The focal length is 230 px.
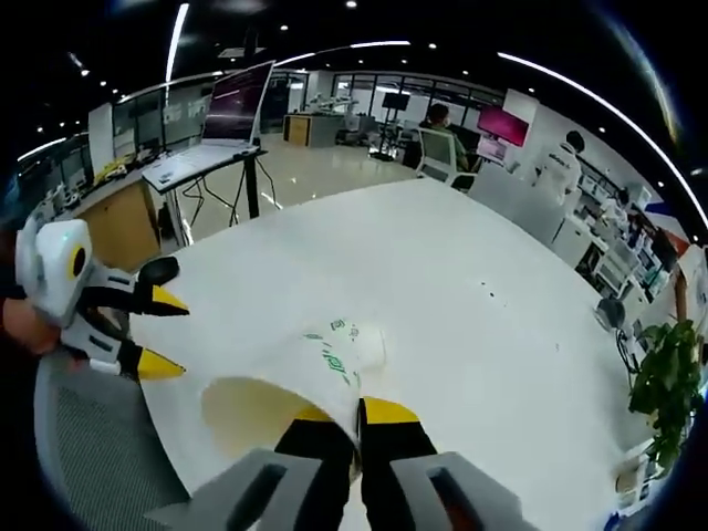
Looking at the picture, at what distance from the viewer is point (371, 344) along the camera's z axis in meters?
0.25

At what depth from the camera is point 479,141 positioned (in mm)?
2018

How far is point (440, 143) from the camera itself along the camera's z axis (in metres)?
1.55

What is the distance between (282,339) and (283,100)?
589.5 centimetres

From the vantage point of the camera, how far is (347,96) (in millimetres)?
3764

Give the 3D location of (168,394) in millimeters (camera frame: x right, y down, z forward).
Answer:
(-241, 143, 204)

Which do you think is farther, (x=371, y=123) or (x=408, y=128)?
(x=371, y=123)

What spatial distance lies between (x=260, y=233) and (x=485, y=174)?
948 millimetres

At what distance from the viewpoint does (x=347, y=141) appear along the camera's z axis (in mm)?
4113

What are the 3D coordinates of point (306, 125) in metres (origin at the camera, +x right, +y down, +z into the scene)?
(-0.907, -3.002, 3.594)

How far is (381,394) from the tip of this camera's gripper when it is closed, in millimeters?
162

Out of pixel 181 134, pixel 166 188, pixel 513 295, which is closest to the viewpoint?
pixel 166 188

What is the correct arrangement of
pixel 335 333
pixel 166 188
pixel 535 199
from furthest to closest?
pixel 535 199
pixel 166 188
pixel 335 333

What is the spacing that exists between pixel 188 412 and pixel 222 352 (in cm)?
9.9

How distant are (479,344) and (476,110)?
196.42 inches

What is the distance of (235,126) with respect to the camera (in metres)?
0.45

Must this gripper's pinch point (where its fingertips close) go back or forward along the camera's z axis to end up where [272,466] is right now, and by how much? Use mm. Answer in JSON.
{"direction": "back", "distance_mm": 81}

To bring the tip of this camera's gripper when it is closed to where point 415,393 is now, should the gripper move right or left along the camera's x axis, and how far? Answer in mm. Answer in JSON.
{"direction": "right", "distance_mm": 67}

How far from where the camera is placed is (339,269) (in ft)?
1.39

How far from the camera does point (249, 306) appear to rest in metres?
0.33

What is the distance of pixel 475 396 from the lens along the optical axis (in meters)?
0.27

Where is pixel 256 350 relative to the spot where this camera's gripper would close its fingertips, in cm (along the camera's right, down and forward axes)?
(-14.3, 3.2, 15.5)

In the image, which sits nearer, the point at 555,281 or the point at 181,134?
the point at 555,281

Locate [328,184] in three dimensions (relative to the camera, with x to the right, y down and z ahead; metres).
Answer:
(-0.313, -1.161, 2.516)

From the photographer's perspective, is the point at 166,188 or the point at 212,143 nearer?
the point at 166,188

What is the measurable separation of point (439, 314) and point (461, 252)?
0.796 feet

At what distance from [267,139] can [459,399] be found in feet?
18.99
